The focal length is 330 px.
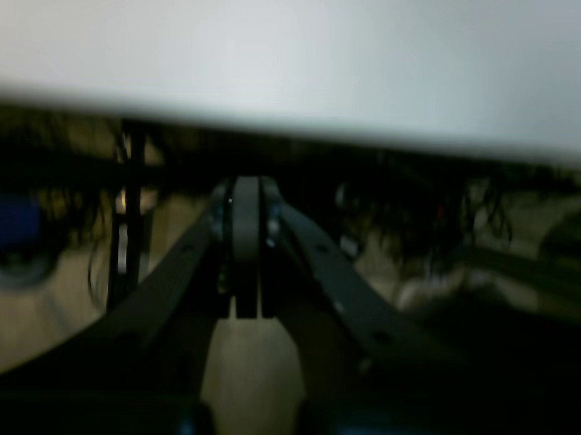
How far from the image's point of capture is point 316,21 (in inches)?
5.90

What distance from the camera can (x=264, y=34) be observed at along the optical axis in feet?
0.49

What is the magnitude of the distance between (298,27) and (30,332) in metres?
0.86

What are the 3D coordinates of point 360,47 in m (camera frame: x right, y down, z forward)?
(0.031, -0.077, 0.152)

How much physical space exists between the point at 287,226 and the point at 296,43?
0.10 meters

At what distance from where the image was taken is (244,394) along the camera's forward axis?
67.9cm

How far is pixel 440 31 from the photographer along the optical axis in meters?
0.16

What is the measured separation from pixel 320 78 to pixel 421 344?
0.420ft

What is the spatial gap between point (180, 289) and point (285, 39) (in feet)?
0.42

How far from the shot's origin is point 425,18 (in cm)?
15.4

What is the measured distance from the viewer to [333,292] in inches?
2.67

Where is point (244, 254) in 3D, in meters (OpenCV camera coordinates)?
(-0.013, 0.010, 0.090)

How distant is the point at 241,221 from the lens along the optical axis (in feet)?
0.29

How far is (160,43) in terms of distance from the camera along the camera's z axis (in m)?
0.15

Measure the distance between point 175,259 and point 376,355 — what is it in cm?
4.8

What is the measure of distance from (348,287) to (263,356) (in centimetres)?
66.9

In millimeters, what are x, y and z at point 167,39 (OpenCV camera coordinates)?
(-56, -81, 147)

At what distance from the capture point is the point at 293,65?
152 millimetres
